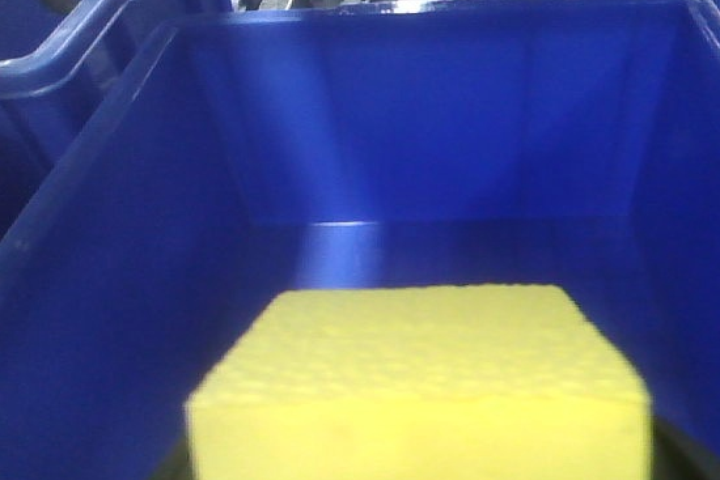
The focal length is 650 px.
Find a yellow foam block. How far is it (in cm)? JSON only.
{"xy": [419, 440], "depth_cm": 7.6}
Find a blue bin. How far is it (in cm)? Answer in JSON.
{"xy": [430, 140], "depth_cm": 48.4}
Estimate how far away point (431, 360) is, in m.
0.084
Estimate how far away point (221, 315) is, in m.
0.458
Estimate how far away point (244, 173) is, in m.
0.497
